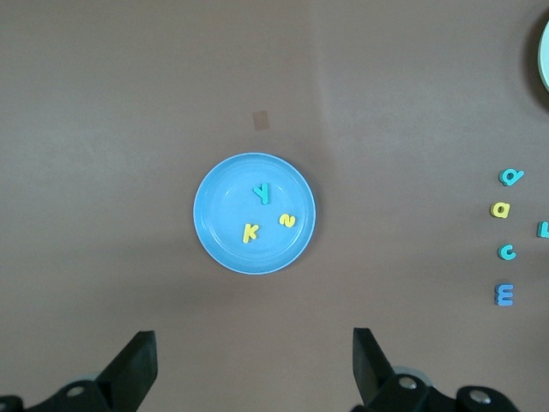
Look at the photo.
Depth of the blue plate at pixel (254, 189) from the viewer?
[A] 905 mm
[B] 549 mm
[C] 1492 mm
B

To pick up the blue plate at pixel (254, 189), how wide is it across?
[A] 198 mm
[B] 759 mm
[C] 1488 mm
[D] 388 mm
A

